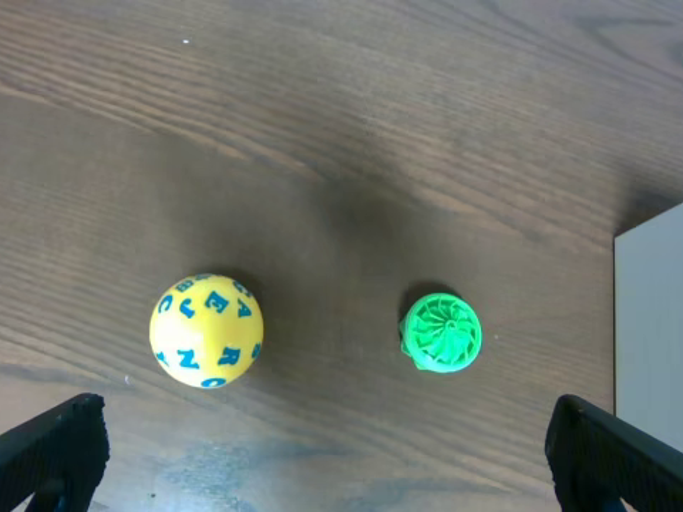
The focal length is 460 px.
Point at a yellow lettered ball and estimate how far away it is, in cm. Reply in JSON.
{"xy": [208, 320], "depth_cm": 24.9}
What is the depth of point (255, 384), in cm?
30.3
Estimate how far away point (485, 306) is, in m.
0.339
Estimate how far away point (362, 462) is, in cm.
29.5
